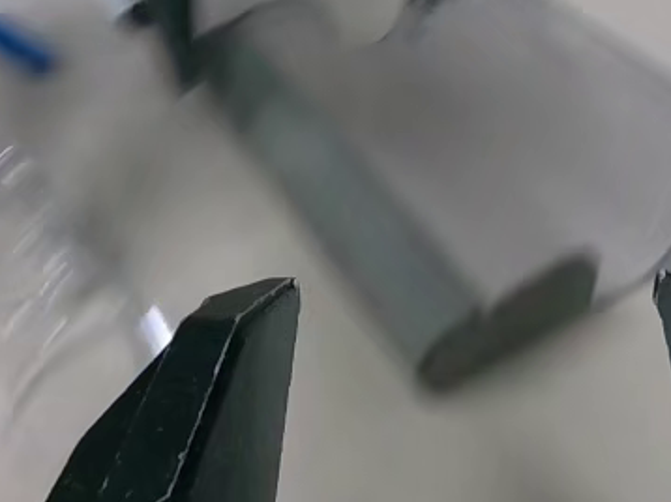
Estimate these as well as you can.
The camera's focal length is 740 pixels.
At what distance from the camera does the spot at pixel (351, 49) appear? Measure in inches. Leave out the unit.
11.2
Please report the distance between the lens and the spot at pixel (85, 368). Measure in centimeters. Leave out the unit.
19.7
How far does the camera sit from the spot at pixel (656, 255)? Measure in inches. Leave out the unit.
8.2
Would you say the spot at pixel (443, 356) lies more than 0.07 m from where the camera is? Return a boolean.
True
